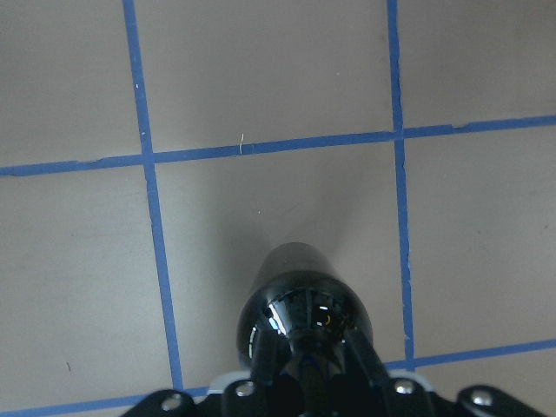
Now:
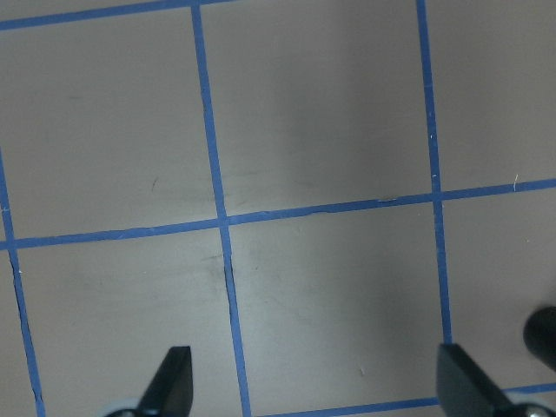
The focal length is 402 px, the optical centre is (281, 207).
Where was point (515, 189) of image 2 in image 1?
[241, 152]
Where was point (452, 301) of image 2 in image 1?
[172, 282]
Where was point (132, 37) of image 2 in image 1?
out of view
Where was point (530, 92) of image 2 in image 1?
[254, 37]
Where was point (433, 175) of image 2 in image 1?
[141, 133]
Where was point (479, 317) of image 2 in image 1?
[205, 301]
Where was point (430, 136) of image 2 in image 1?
[136, 86]
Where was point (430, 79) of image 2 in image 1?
[133, 16]
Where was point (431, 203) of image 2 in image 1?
[141, 167]
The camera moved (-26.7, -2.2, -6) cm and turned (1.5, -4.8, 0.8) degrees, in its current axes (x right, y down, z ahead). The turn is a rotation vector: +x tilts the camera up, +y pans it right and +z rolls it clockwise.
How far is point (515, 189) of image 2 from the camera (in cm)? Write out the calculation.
In image 1: (241, 152)
Lens distortion: small
Without the rotation = (241, 152) rotated by (-1.5, 4.8, -0.8) degrees = (274, 163)
Shift in x = 274 - 515 = -241 px
Pixels from centre = 274 - 281 = -7 px
Depth = (focal length * move right - pixels from centre * move ahead) / shift = (402 * (-26.7) - (-7) * (-6)) / (-241) = (-10733.4 - 42) / (-241) = -10775.4 / (-241) = 44.7 cm
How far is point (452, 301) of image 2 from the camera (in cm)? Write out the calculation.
In image 1: (172, 282)
Lens distortion: small
Without the rotation = (172, 282) rotated by (-1.5, 4.8, -0.8) degrees = (208, 293)
Shift in x = 208 - 452 = -244 px
Pixels from centre = 208 - 281 = -73 px
Depth = (focal length * move right - pixels from centre * move ahead) / shift = (402 * (-26.7) - (-73) * (-6)) / (-244) = (-10733.4 - 438) / (-244) = -11171.4 / (-244) = 45.8 cm
